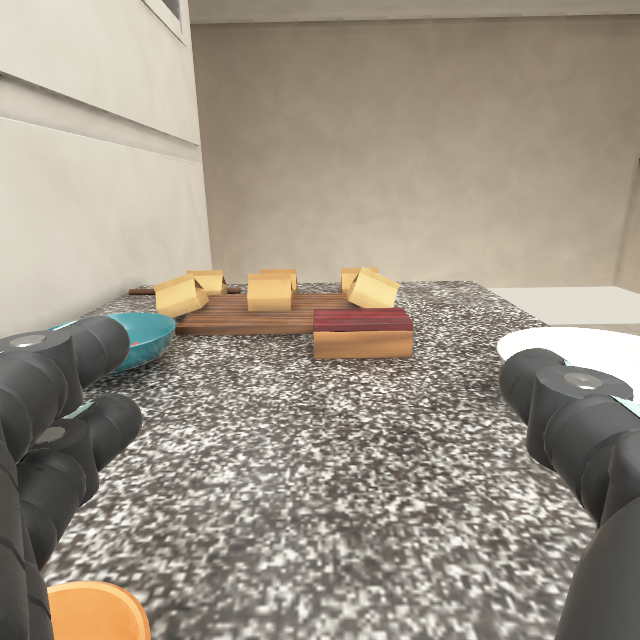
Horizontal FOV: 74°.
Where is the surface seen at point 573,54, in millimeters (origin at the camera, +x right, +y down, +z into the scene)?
(2782, -2913, 4634)

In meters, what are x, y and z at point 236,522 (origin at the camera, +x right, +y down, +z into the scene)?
(-0.074, 0.179, 0.372)

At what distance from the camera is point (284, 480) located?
0.43 metres

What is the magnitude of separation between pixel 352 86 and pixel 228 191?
1850 mm

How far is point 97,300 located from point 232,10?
442.5 centimetres

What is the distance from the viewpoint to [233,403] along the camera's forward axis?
22.98 inches

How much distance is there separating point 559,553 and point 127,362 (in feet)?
1.93

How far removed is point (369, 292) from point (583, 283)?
5.50 meters

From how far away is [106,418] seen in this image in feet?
0.47

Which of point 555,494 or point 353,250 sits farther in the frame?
point 353,250

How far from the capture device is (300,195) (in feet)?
16.69

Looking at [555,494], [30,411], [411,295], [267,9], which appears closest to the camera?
[30,411]

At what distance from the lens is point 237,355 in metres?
0.76

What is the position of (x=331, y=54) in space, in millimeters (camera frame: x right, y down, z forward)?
(127, -2926, 4654)

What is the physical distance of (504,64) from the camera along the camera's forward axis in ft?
15.31

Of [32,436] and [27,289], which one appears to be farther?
[27,289]

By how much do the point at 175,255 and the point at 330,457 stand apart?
55.36 inches

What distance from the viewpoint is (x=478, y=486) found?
1.352ft

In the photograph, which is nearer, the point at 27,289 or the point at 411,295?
the point at 27,289

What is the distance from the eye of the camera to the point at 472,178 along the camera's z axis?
16.453ft

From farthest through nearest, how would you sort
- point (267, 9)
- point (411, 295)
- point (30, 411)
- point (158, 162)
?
point (267, 9) → point (158, 162) → point (411, 295) → point (30, 411)

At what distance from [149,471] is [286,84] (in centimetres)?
513.7

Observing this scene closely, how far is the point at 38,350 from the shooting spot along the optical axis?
0.11 m
